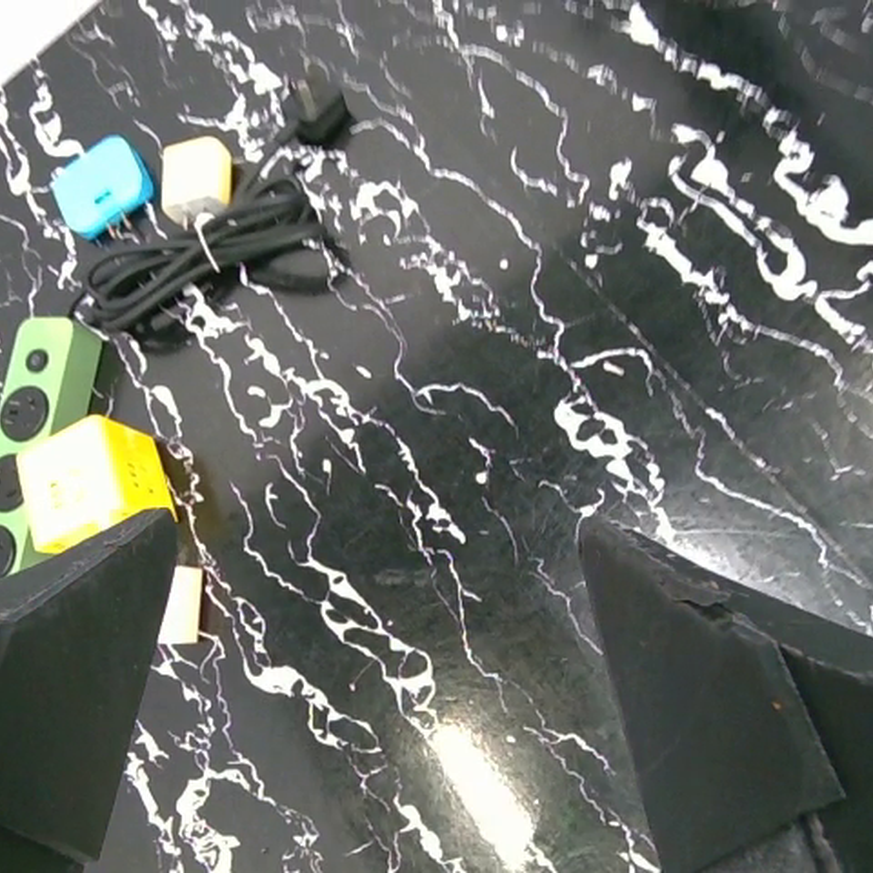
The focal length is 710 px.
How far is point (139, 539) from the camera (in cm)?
12.8
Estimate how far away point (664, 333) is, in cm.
37.5
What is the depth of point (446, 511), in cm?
38.5
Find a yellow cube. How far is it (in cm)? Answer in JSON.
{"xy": [91, 473], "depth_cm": 38.5}
